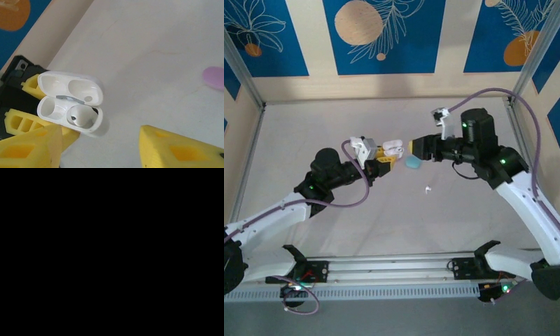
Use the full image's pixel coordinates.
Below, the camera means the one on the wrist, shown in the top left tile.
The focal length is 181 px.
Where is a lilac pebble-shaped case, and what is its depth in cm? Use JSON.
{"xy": [219, 78], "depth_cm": 35.1}
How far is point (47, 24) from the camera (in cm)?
76.3
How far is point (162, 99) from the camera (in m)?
0.422
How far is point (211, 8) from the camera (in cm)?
46.0
